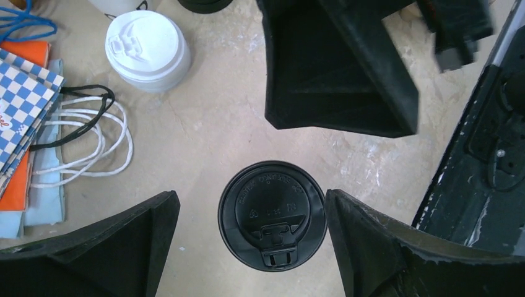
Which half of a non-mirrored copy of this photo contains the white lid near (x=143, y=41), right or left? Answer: Left.
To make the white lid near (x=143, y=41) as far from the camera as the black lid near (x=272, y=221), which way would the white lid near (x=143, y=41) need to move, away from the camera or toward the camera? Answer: Toward the camera.
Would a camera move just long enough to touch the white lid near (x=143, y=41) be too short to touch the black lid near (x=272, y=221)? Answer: No.
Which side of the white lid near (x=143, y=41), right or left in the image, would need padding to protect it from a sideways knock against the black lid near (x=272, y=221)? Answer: Right.
